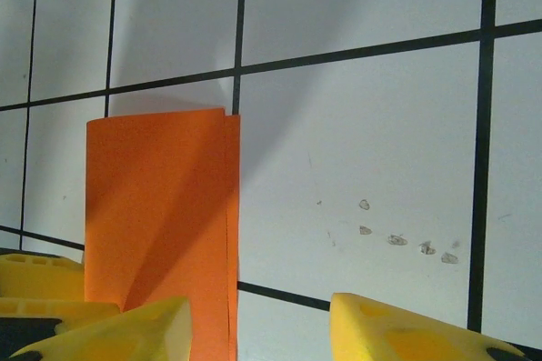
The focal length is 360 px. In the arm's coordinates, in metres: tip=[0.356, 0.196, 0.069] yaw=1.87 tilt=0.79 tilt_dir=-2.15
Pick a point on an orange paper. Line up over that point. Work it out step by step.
Orange paper: at (163, 209)
Where the gripper would land: (336, 282)
Gap right in the picture ≈ -0.085 m
Gap up in the picture ≈ 0.032 m
Picture right, in the arm's axes = (cos(yaw), sin(yaw)) = (cos(1.87), sin(1.87)) = (-0.295, 0.956)
Picture up, in the arm's axes = (-sin(yaw), cos(yaw)) = (-0.956, -0.295)
Move = gap right × picture right + gap up × picture up = -0.085 × (-0.295, 0.956) + 0.032 × (-0.956, -0.295) = (-0.006, -0.091) m
Target = tip + move = (0.356, 0.196) + (-0.006, -0.091) = (0.350, 0.105) m
Length of the move = √((-0.006)² + (-0.091)²) = 0.091 m
Lined up before the move (within 0.02 m)? 0.091 ≥ 0.02, so no
